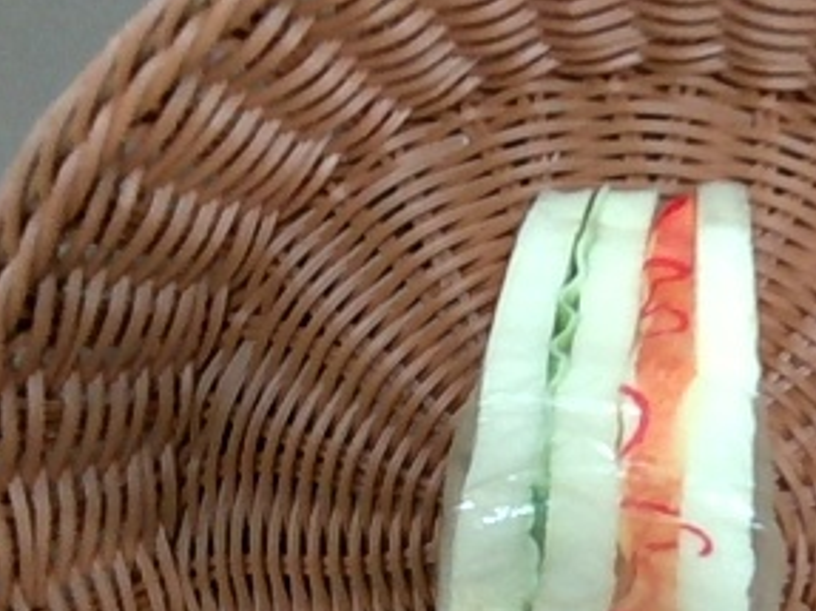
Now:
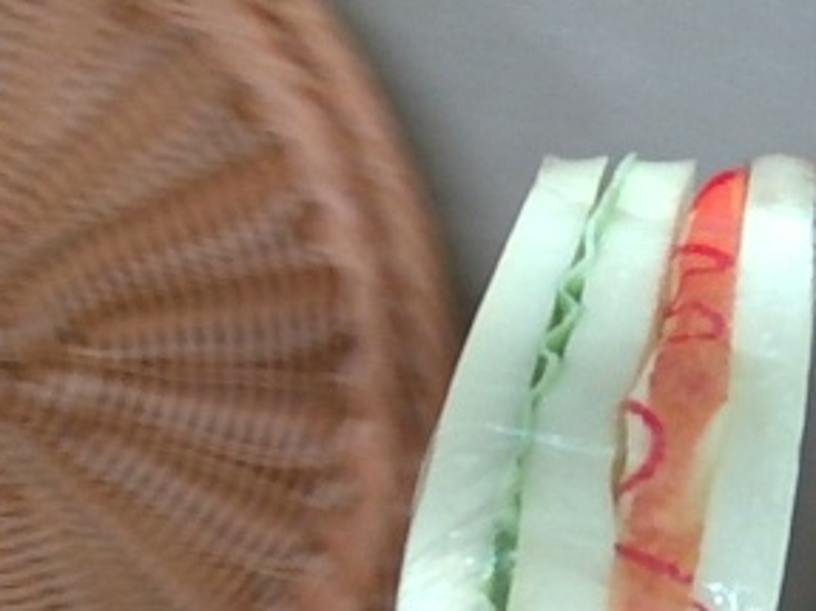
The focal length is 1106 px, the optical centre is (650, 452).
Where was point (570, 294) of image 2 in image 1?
moved
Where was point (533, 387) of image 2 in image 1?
moved
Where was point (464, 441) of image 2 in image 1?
moved
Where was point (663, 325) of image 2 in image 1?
moved
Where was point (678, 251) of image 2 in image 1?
moved
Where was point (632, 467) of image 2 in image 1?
moved
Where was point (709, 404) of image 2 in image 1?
moved
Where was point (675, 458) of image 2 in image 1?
moved
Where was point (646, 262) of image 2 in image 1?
moved
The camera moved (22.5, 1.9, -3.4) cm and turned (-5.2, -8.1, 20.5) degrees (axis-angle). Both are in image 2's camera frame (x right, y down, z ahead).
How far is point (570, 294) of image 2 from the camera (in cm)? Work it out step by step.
Same point in image 1: it moved, so can't triangulate
Depth: about 17.1 cm
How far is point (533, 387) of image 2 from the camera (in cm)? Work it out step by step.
Same point in image 1: it moved, so can't triangulate
Depth: about 15.9 cm
